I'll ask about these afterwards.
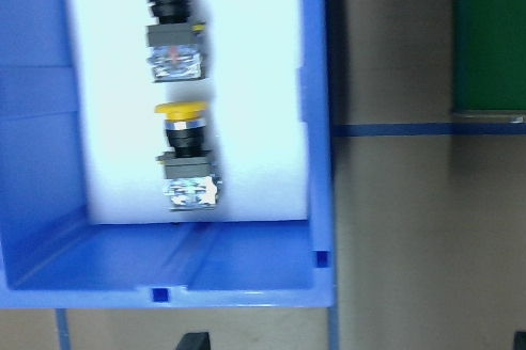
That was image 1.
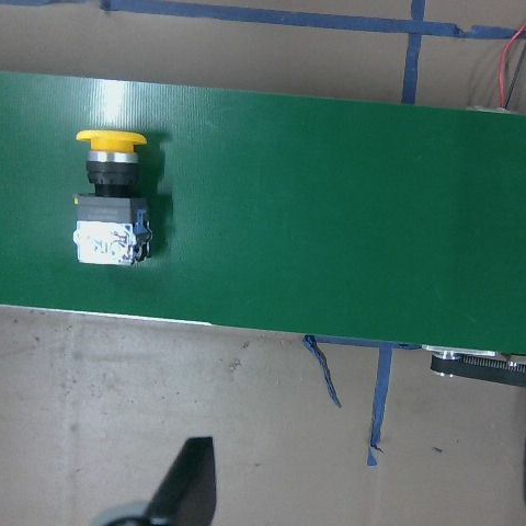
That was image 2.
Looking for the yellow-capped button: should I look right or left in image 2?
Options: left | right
left

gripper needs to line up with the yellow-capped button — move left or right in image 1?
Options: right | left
left

